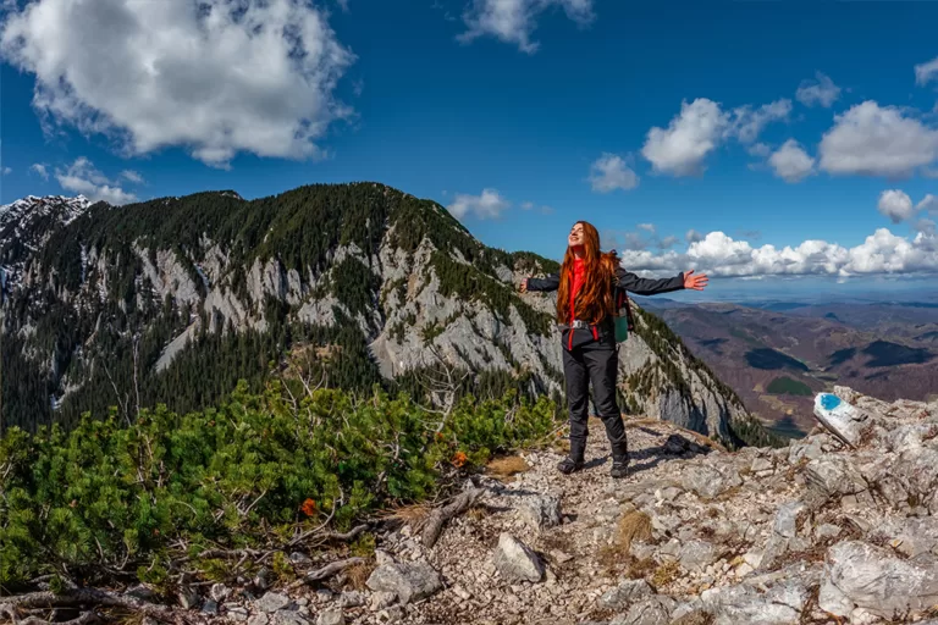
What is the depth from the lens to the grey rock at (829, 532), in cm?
496.9
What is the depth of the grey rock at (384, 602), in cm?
510.5
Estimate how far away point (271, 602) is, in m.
4.916
